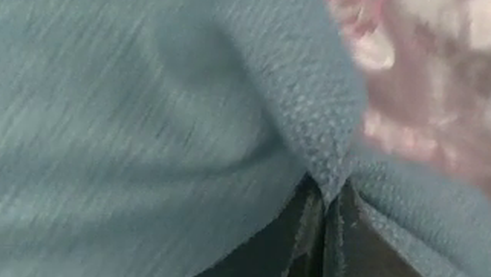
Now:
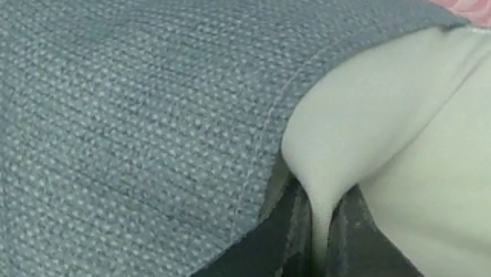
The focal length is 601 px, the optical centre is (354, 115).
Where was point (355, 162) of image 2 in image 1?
moved
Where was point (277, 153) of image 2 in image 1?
moved
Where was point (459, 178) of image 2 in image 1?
out of view
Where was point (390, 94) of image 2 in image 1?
out of view
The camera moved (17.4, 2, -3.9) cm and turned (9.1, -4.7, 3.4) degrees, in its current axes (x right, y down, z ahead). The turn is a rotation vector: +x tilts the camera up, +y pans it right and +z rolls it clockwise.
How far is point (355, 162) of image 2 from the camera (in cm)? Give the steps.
Same point in image 1: it moved, so can't triangulate
Estimated depth ≈ 13.8 cm
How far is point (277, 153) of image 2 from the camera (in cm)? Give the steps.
Same point in image 1: it moved, so can't triangulate
Estimated depth ≈ 13.9 cm
